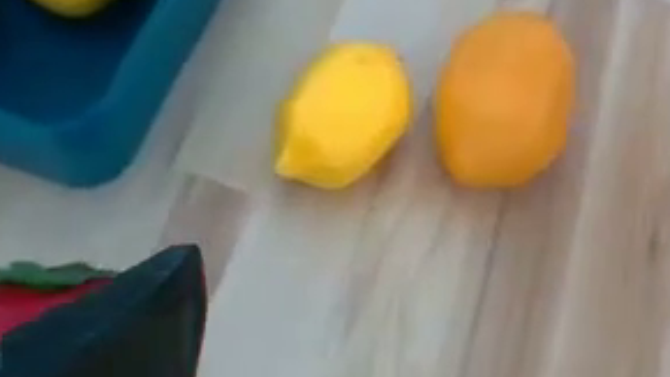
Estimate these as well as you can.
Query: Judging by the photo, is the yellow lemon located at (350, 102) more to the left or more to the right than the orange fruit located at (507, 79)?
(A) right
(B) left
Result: (B)
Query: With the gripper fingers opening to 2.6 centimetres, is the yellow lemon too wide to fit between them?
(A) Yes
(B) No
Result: (A)
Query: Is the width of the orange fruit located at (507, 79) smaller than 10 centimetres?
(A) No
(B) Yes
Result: (B)
